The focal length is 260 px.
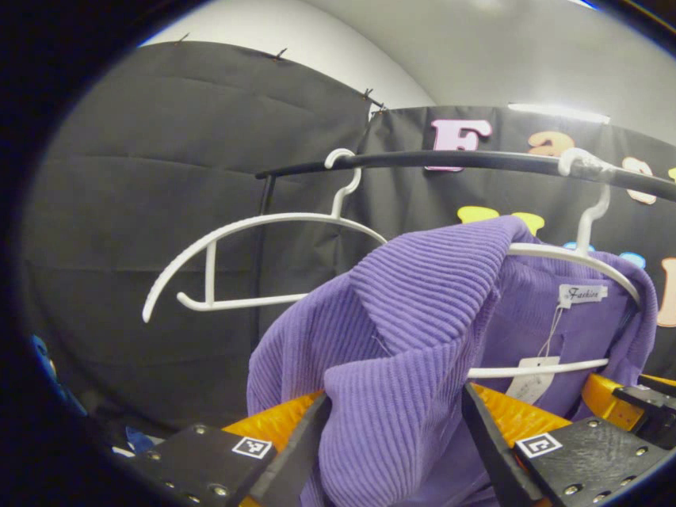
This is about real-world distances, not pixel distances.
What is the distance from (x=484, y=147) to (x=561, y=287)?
1.12m

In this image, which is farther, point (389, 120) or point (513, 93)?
point (513, 93)

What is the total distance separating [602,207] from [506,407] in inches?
6.94

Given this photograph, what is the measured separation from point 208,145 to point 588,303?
1157mm

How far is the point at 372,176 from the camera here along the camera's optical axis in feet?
4.04

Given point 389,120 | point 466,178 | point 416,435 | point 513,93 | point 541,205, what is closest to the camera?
point 416,435

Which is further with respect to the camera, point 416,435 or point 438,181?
point 438,181

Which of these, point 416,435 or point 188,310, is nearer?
point 416,435

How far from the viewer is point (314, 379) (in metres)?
0.12

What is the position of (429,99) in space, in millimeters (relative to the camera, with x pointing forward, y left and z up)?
(2680, -1100, 2425)

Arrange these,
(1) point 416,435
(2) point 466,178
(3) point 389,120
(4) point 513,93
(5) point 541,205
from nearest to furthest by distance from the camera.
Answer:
(1) point 416,435 → (5) point 541,205 → (2) point 466,178 → (3) point 389,120 → (4) point 513,93

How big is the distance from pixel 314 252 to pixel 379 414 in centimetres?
110.0

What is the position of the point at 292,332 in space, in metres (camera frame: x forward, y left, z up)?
(0.123, 0.025, -0.045)

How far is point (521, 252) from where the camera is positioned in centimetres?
11.9

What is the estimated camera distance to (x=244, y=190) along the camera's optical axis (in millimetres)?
964

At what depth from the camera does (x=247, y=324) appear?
39.13 inches

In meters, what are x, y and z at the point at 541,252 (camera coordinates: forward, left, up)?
(0.118, -0.123, 0.002)

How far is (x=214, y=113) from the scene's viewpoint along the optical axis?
0.81 meters

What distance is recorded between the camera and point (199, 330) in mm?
859

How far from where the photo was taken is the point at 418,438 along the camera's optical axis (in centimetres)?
6.7

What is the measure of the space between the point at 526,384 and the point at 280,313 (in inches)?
40.65

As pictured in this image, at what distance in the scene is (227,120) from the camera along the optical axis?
34.03 inches

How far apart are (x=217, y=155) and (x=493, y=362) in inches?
42.97
